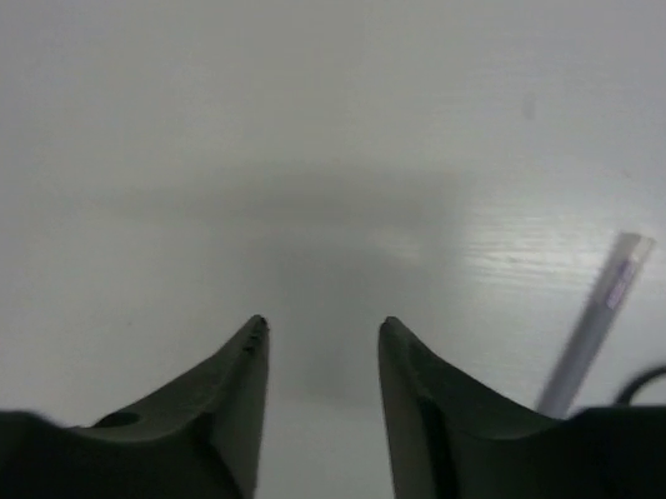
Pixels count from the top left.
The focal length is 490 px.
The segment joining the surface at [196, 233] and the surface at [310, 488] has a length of 158 millimeters.
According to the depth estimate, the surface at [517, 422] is 69 millimeters from the camera.
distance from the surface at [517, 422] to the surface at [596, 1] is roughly 243 millimeters
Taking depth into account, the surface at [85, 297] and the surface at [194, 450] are 259 millimeters apart.
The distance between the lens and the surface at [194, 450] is 72 millimeters.
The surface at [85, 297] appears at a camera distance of 296 millimeters.
